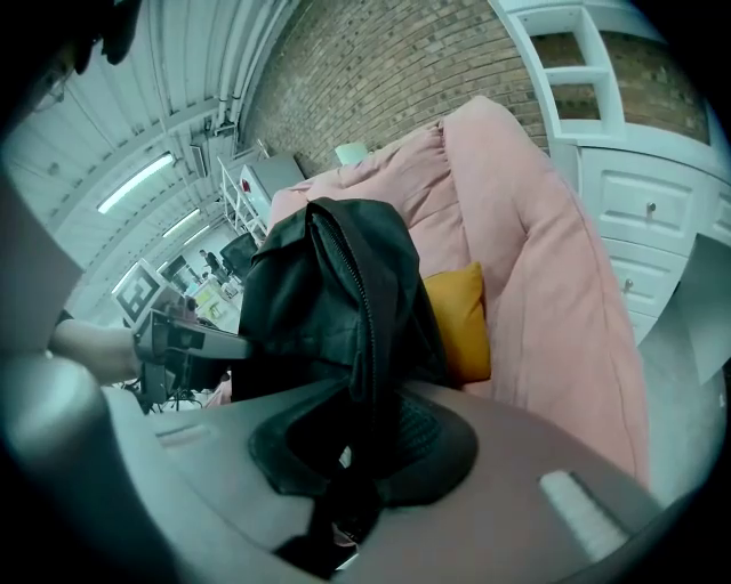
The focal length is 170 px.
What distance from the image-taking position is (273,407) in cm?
6.3

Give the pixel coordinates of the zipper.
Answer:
(366, 330)

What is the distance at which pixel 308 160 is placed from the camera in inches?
60.67

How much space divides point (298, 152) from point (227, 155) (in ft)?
6.941

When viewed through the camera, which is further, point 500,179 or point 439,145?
point 439,145

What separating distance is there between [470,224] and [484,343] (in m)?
0.208

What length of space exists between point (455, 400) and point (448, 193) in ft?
1.201

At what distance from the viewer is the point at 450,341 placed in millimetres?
233

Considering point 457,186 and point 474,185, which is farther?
point 457,186

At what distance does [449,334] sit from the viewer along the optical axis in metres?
0.233

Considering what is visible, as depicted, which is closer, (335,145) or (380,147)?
(380,147)

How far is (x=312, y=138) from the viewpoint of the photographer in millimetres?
1311

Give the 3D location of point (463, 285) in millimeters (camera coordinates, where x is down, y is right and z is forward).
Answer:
(-10, 145, 242)

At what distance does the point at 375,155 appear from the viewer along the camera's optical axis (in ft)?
1.096

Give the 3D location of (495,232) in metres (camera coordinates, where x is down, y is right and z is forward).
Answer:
(-0.092, 0.197, 0.223)

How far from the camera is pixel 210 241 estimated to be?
3.750 metres

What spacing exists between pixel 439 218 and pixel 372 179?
164 mm

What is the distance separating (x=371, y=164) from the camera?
0.332m
